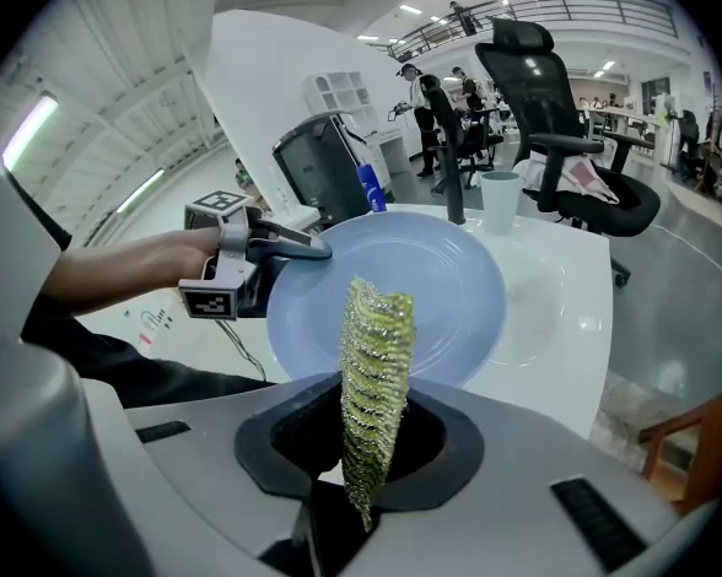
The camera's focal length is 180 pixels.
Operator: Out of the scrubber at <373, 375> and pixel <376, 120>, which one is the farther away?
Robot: I'd go with pixel <376, 120>.
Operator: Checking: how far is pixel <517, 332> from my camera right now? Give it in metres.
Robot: Pixel <517, 332> sits about 0.212 metres away.
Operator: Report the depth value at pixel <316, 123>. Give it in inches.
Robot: Around 43.4 inches.
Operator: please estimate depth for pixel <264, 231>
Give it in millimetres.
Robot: Looks like 208 millimetres.
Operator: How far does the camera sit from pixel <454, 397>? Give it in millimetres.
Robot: 74 millimetres or so.
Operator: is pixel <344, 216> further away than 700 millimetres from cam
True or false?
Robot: True
